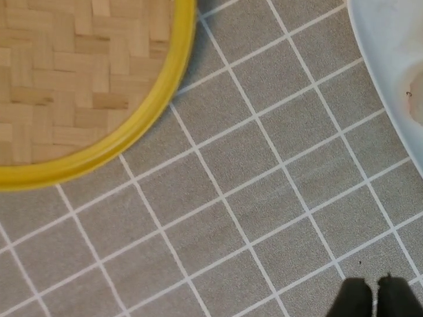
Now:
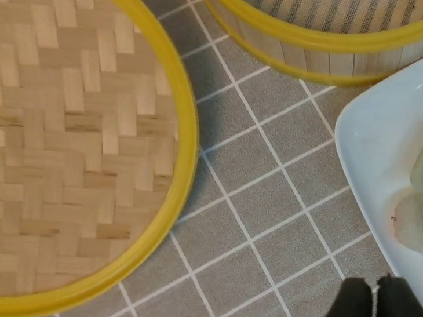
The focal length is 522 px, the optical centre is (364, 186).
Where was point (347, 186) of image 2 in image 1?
[359, 59]
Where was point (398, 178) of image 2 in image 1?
[416, 49]
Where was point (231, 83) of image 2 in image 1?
out of view
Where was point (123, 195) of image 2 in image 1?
[118, 61]
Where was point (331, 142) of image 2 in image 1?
[342, 8]
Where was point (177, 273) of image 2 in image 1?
[180, 147]
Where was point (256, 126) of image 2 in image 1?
out of view
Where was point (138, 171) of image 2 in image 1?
[132, 35]
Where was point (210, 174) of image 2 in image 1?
[209, 42]
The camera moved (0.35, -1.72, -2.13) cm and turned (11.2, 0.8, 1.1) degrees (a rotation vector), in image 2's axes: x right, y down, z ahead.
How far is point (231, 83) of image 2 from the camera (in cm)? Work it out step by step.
In image 1: out of view, so can't triangulate
Estimated depth ≈ 41.9 cm
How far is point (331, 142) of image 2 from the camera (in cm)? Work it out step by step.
In image 1: (342, 8)
Lens distortion: small
With the camera's turn undone = (342, 8) rotated by (-11.2, -0.8, -1.1) degrees = (334, 116)
Shift in y = 116 − 142 = -26 px
Pixels from centre = 116 − 186 = -70 px
Depth = (focal length × move down − pixels from centre × move ahead) / shift = (522 × (-1.72) − (-70) × (-2.13)) / (-26) = (-897.84 − 149.1) / (-26) = -1046.94 / (-26) = 40.3 cm
